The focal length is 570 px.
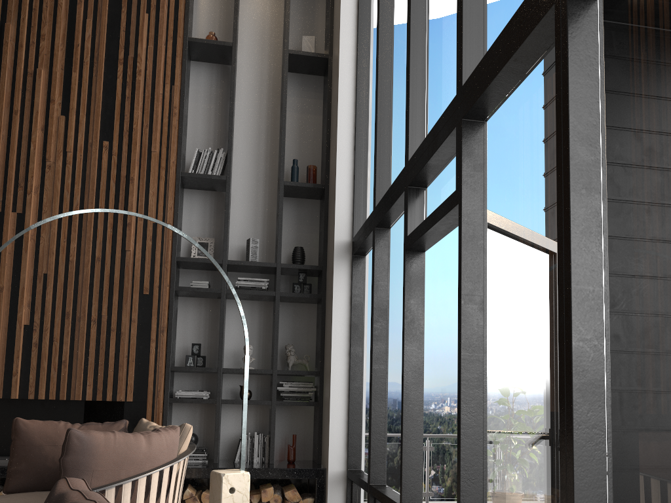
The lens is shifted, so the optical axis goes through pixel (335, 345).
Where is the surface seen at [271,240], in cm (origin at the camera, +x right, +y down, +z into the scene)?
(-65, -106, 585)

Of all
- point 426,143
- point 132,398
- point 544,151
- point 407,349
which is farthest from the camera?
point 132,398

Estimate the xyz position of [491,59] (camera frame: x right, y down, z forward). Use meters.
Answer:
(0.63, -1.15, 2.32)

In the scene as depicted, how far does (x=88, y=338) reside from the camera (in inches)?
197

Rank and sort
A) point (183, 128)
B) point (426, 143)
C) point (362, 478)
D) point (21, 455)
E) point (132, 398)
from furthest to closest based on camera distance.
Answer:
point (183, 128) → point (132, 398) → point (362, 478) → point (21, 455) → point (426, 143)

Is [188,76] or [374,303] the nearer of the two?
[374,303]

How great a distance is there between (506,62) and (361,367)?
10.4 ft

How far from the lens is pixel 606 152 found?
1723 millimetres

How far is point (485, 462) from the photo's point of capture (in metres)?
2.47

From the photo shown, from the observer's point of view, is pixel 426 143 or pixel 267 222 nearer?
pixel 426 143

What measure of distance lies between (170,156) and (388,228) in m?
2.28

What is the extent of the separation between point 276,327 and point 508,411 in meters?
3.42

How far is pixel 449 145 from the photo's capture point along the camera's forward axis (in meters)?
2.89

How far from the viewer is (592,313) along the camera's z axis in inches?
66.8

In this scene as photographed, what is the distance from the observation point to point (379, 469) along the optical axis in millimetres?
4144

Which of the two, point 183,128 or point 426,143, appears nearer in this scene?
point 426,143

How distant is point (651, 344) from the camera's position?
1500mm

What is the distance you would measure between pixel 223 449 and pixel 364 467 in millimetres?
1532

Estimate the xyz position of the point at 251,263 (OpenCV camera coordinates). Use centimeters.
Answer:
(-80, -77, 545)

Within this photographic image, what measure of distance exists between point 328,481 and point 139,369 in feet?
6.33

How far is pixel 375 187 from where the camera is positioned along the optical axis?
4.35 meters

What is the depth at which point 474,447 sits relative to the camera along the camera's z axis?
98.2 inches

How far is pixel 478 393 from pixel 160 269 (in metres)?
3.55
